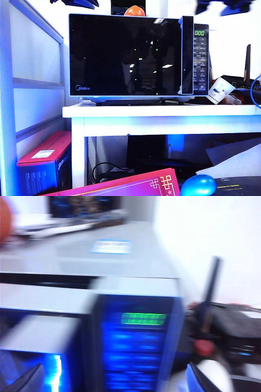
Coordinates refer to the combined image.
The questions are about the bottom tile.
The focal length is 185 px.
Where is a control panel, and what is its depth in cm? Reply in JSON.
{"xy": [143, 319], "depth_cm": 18.1}
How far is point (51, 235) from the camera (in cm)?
31.2
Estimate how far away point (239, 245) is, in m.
0.529
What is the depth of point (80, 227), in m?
0.337
